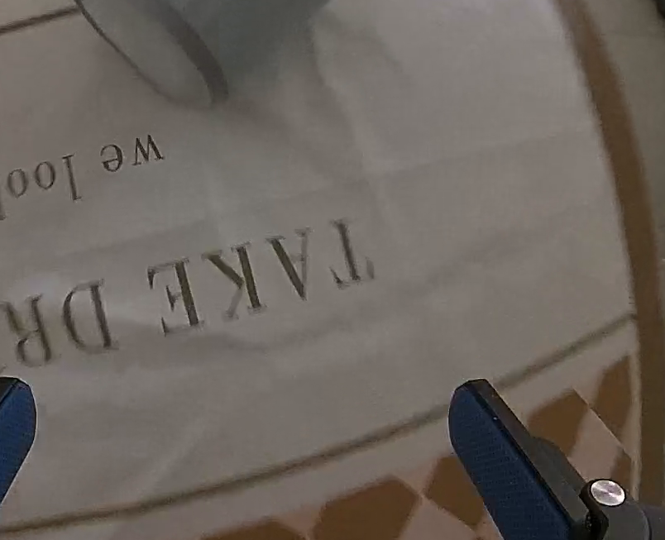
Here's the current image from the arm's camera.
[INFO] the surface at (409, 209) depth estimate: 23.4 centimetres.
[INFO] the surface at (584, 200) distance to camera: 27.2 centimetres.
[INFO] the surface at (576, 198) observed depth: 27.0 centimetres.
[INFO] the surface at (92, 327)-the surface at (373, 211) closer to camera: The surface at (92, 327).
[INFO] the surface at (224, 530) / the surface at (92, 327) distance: 10.9 centimetres.
